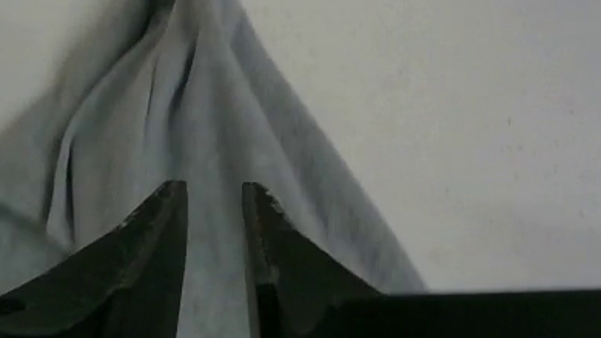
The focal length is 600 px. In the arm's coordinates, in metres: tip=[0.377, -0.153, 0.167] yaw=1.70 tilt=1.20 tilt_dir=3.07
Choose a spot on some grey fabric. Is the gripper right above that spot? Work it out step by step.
Grey fabric: at (196, 74)
Spot straight below the gripper: (69, 242)
Gap right in the picture ≈ 0.056 m
Gap up in the picture ≈ 0.088 m
Picture right, in the arm's axes = (cos(yaw), sin(yaw)) = (cos(1.70), sin(1.70)) = (-0.129, 0.992)
Picture up, in the arm's axes = (-sin(yaw), cos(yaw)) = (-0.992, -0.129)
Move = gap right × picture right + gap up × picture up = 0.056 × (-0.129, 0.992) + 0.088 × (-0.992, -0.129) = (-0.095, 0.044) m
Target = tip + move = (0.377, -0.153) + (-0.095, 0.044) = (0.282, -0.109) m
Length of the move = √((-0.095)² + 0.044²) = 0.105 m
Lined up (within 0.02 m)? 0.105 ≥ 0.02, so no
